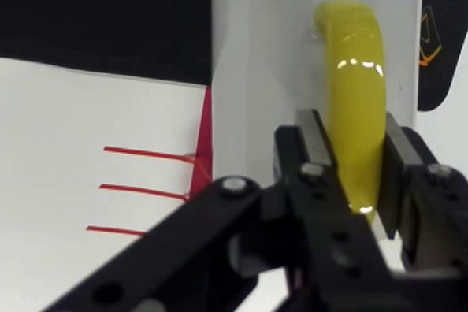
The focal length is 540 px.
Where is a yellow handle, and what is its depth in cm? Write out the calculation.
Pixel: (360, 114)
Edges: (329, 113), (385, 106)
Size in pixels = √((385 - 329)² + (113 - 106)²) = 56 px
Real size ≈ 1.6 cm
Depth = focal length · real size / size in pixels = 540 · 1.6 / 56 = 15.4 cm
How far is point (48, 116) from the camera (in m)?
0.302
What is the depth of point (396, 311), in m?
0.076
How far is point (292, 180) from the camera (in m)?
0.123
